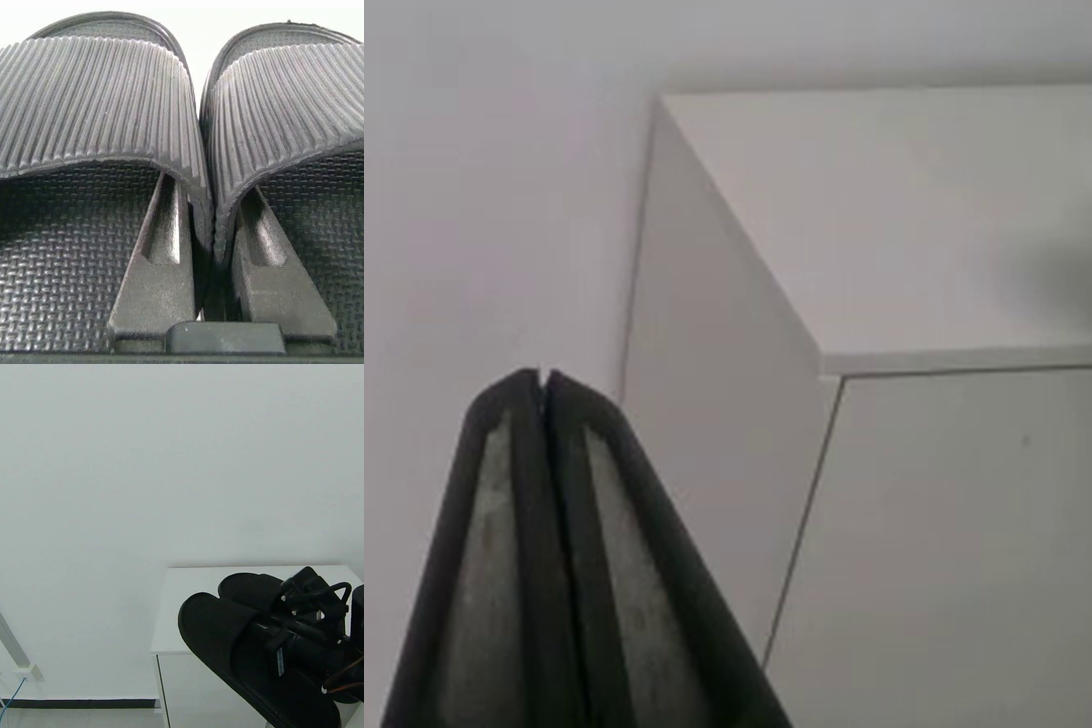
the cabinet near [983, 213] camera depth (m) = 0.436
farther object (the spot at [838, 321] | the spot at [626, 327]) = spot at [626, 327]
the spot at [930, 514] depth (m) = 0.382
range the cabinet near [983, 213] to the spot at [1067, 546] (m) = 0.124
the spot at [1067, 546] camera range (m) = 0.415
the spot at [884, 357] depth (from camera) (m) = 0.343
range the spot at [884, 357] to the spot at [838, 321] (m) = 0.020
